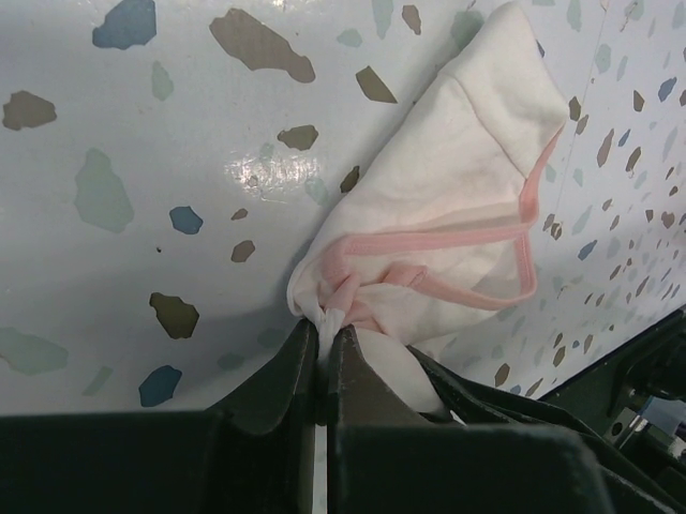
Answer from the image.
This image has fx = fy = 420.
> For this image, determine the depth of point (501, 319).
240 mm.
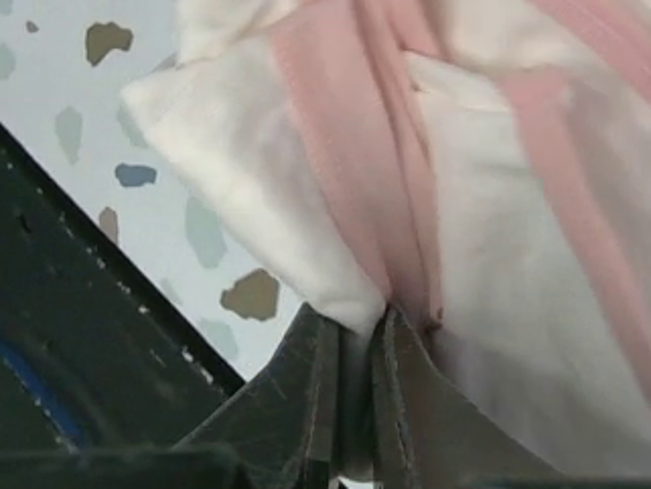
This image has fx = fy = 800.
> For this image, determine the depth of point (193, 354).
206 mm.
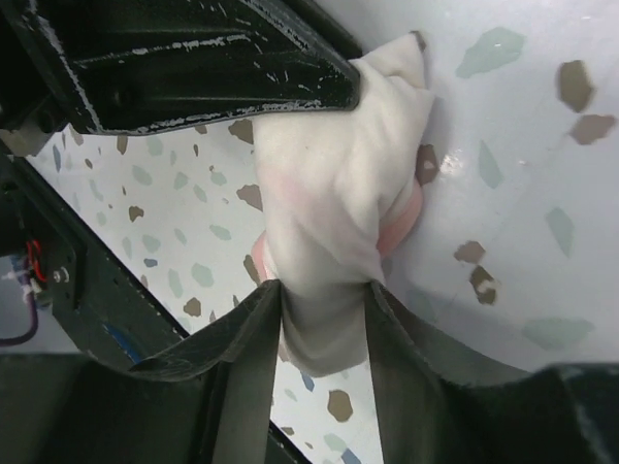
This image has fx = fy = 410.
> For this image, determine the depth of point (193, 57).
118 mm.
